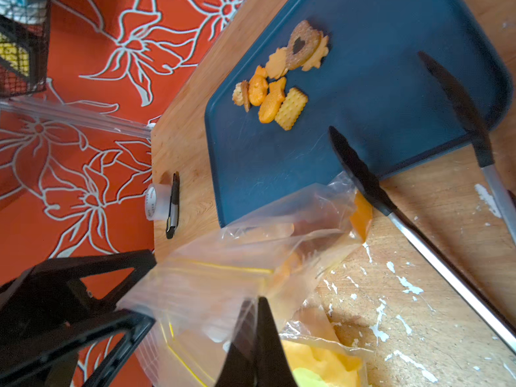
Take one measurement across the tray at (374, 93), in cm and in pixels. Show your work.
Physical size ≈ 42.2 cm
Edge pixels: (206, 125), (487, 40)
Apparent size = sqrt((487 - 206)^2 + (125 - 40)^2) = 294 px
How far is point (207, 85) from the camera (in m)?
0.510
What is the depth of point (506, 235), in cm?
16.3
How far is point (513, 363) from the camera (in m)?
0.157
